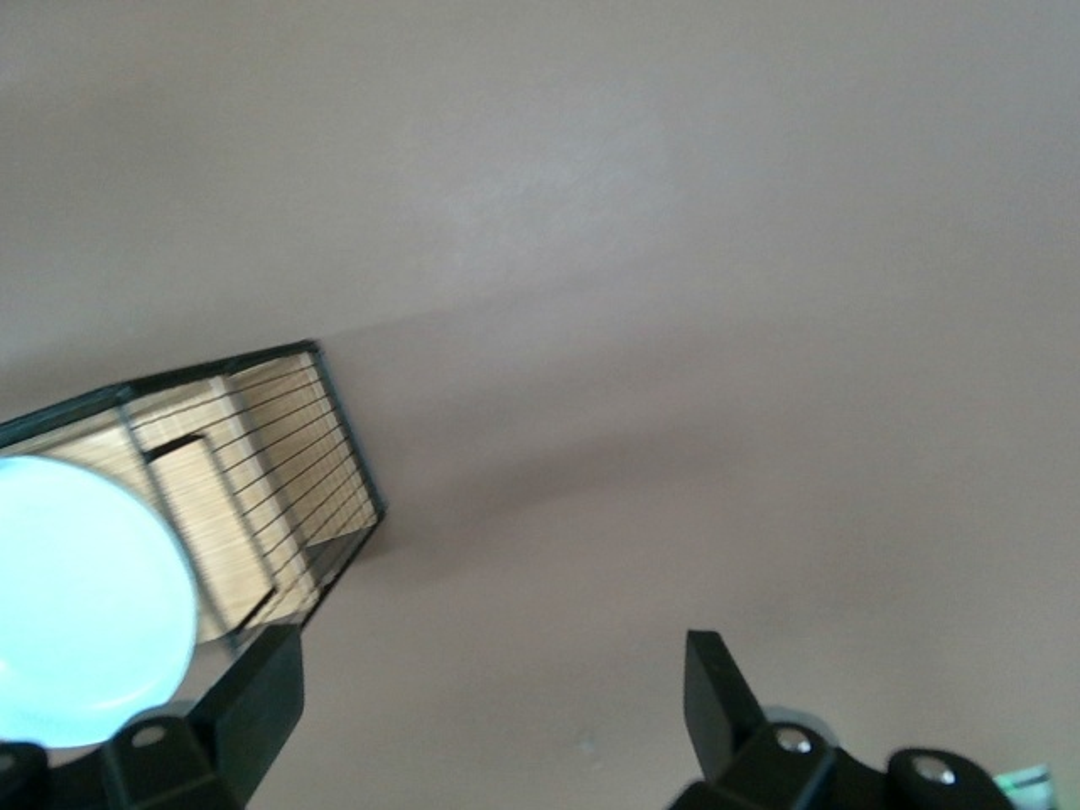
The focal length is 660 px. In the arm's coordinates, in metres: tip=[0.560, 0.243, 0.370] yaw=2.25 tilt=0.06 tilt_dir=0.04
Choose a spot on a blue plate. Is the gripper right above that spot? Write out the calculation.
Blue plate: pixel (98, 603)
Going straight down, the gripper lands at: (544, 403)
Error right in the image ≈ -0.271 m
Error up in the image ≈ -0.096 m
Image right, in the arm's axes = (cos(yaw), sin(yaw)) = (cos(2.25), sin(2.25)) = (-0.628, 0.778)
Image up, in the arm's axes = (-sin(yaw), cos(yaw)) = (-0.778, -0.628)
Move = error right × image right + error up × image up = -0.271 × (-0.628, 0.778) + (-0.096) × (-0.778, -0.628) = (0.245, -0.151) m
Goal = tip + move = (0.560, 0.243) + (0.245, -0.151) = (0.805, 0.092) m
Length of the move = √(0.245² + (-0.151)²) = 0.288 m
Lined up (within 0.02 m)? 0.288 ≥ 0.02, so no
